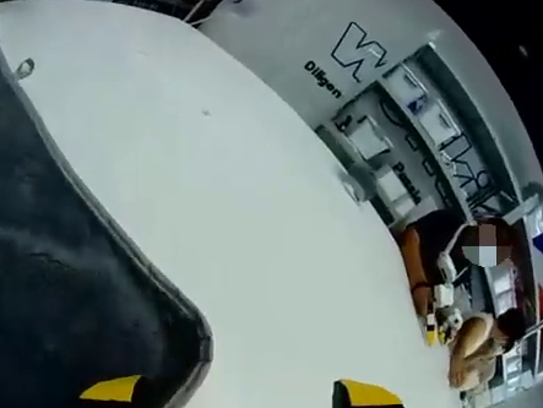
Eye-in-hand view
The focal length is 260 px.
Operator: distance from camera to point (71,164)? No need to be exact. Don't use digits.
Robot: sixteen centimetres
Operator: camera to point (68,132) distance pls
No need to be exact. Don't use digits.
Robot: eighteen centimetres
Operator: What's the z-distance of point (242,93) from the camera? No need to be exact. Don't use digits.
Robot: fifty-seven centimetres
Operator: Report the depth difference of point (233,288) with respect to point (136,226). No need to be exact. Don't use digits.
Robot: three centimetres
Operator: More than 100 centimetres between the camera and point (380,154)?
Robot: yes
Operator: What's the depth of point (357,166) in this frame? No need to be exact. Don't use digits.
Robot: seventy-two centimetres
